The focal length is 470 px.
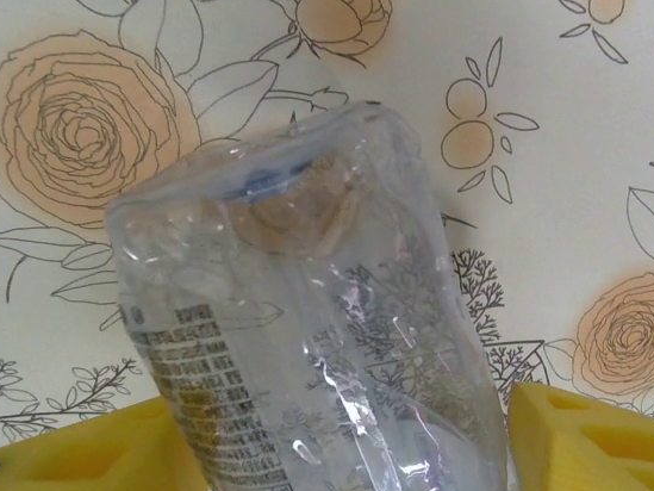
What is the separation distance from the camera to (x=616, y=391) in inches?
5.23

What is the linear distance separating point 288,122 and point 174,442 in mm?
64

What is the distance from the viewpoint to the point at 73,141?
0.095m

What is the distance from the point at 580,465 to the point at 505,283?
0.060 m

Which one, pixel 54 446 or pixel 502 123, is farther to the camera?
pixel 502 123

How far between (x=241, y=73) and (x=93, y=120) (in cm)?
3.1

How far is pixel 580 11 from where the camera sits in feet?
0.318

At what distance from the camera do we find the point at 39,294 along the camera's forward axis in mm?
105

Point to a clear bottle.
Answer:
[323, 345]

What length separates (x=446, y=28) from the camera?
95 mm

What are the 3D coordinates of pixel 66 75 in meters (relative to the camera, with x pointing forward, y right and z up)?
(0.091, -0.051, 0.033)

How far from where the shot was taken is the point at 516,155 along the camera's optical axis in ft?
0.348

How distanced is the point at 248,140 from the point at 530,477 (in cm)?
8.3

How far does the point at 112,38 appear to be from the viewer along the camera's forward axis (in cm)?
9.0

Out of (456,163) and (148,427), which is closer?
(148,427)

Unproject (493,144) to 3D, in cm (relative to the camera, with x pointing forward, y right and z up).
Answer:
(10.5, 3.8, 2.3)

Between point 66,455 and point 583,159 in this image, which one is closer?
point 66,455

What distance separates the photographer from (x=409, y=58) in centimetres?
9.7
